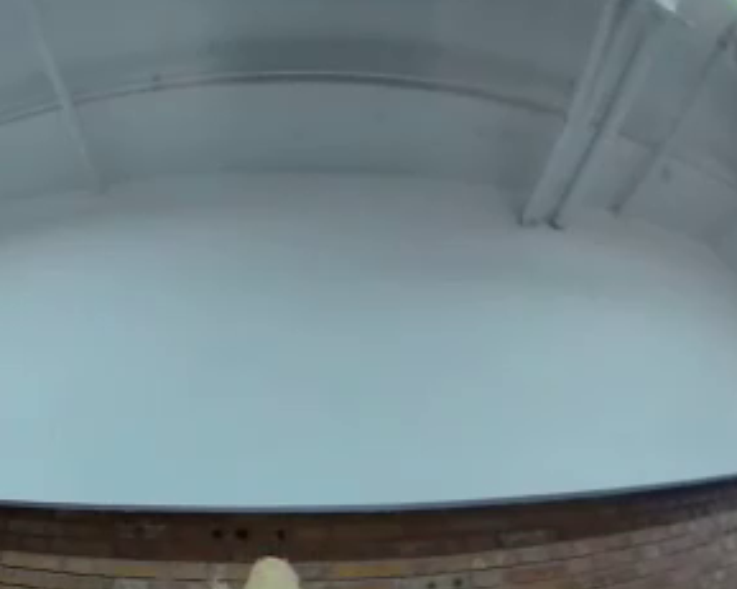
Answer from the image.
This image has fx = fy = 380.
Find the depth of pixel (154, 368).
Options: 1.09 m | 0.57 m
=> 1.09 m
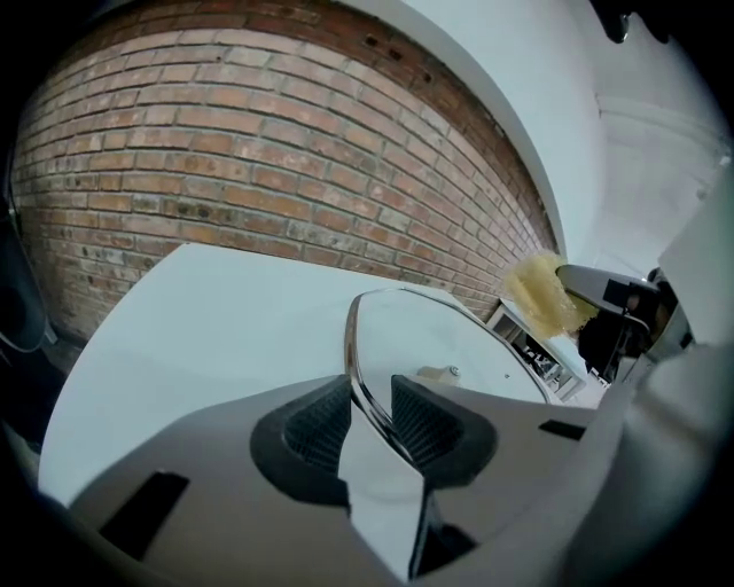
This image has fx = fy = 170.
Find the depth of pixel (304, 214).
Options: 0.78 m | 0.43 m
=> 0.43 m
